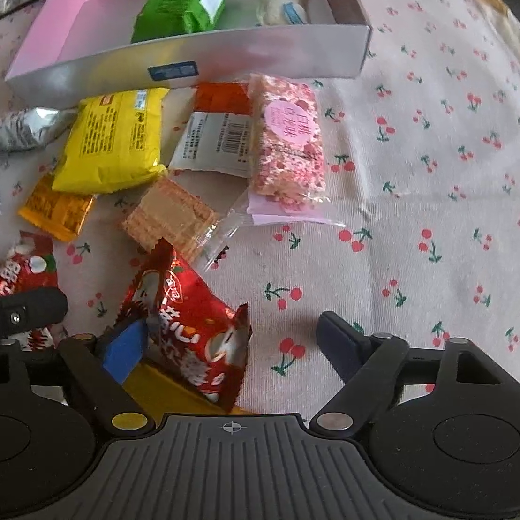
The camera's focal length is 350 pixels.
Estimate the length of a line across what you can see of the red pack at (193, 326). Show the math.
True span ≈ 3.1 cm
Edges: (167, 360), (217, 297)
Apparent span = √((217 - 167)² + (360 - 297)²) = 80 px
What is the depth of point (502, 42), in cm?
22.0
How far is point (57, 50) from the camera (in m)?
0.26
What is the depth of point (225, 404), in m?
0.12
